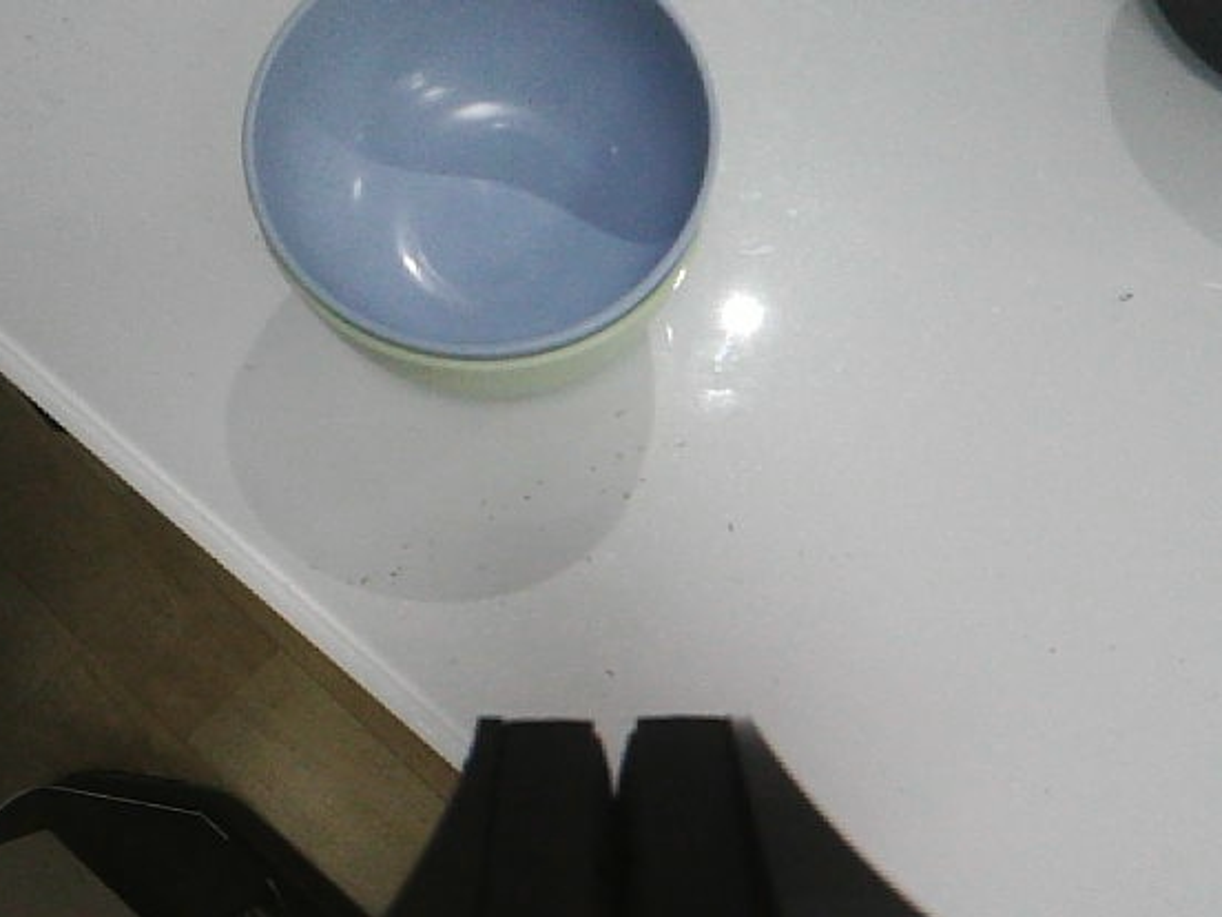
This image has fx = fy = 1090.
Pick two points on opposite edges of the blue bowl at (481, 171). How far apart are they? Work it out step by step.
Physical size ≈ 13.0 cm
Edges: (249, 181), (707, 181)
Apparent size = 707 - 249 = 458 px
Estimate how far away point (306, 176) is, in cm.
33.4
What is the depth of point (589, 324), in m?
0.301
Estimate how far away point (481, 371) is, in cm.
30.8
